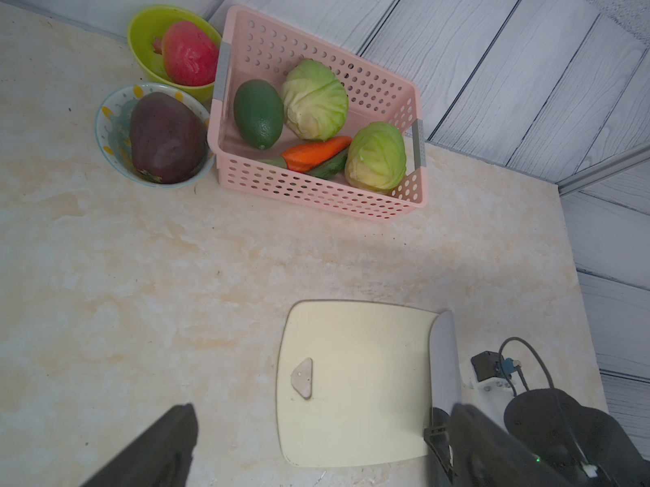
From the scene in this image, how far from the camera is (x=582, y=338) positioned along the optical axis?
0.602 m

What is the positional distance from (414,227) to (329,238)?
16.9 centimetres

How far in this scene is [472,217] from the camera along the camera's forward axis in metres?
0.554

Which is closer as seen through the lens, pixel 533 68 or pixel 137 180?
pixel 137 180

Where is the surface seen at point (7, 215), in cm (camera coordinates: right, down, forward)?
(-32.4, -2.7, 26.0)

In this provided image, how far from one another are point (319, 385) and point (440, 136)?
511mm

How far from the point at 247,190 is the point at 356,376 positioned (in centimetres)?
27.7

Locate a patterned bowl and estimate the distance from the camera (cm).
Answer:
(110, 126), 28.4 cm

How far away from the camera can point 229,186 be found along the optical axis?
1.160 feet

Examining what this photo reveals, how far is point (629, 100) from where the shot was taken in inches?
21.38

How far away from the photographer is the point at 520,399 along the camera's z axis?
0.765ft

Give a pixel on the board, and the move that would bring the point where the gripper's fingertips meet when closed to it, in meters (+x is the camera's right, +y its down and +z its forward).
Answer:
(358,379), offset (0.050, 0.120, 0.276)

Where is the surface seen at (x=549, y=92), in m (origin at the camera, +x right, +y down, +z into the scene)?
(0.397, -0.253, 0.515)

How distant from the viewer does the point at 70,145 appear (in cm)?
29.9

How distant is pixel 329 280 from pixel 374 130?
20.6 centimetres

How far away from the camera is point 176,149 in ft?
0.930

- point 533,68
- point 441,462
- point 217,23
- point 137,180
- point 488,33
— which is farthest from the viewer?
point 533,68

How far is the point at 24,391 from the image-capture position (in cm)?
23.3

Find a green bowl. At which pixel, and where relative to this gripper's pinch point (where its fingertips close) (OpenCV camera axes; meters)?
(143, 42), offset (-0.223, -0.289, 0.242)
